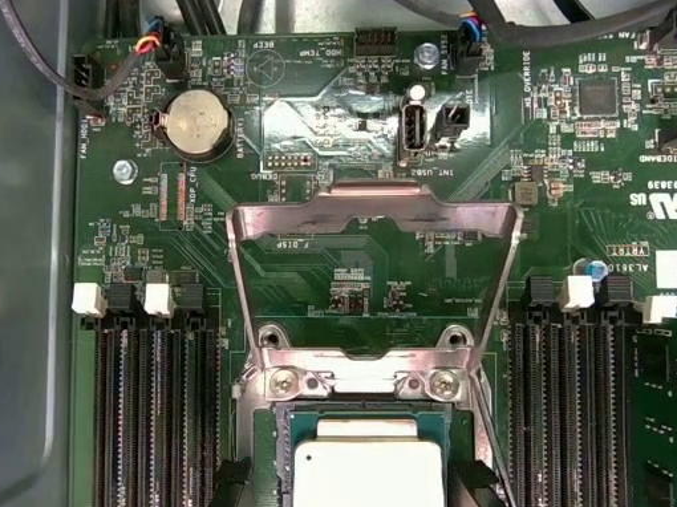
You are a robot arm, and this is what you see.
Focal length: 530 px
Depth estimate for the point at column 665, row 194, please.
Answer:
Its depth is about 162mm.
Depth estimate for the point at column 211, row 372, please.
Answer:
Its depth is about 156mm.
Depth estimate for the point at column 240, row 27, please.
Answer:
Its depth is about 182mm.
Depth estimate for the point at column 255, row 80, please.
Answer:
Its depth is about 166mm.
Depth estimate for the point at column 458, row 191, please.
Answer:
Its depth is about 163mm.
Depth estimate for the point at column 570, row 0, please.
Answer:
Its depth is about 171mm.
